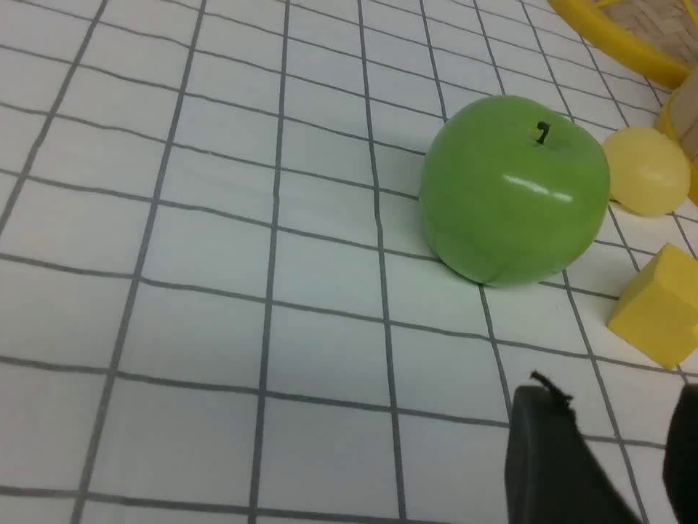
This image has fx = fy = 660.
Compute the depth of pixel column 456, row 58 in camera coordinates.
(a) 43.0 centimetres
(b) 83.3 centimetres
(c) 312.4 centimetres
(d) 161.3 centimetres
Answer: (a)
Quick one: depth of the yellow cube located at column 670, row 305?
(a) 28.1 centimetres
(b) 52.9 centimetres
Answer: (a)
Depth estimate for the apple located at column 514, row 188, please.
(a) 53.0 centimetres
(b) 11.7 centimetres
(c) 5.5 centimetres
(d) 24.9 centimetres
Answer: (d)
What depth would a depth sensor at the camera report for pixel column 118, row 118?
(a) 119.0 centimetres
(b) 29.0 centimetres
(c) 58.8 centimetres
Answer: (b)
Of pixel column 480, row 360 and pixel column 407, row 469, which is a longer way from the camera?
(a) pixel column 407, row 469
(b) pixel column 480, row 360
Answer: (b)
